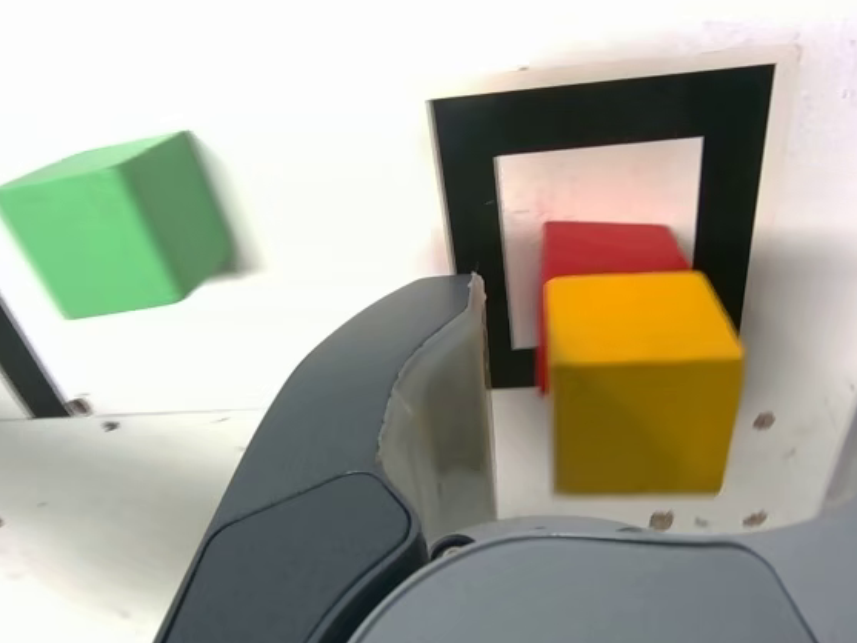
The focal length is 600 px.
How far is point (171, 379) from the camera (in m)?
0.24
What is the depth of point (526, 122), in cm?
17.7
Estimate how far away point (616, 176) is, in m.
0.18
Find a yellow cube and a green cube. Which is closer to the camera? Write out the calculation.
Yellow cube: at (645, 351), depth ~ 12.7 cm
Green cube: at (119, 226), depth ~ 15.8 cm
Compare the depths: 12.7 < 15.8
Answer: yellow cube
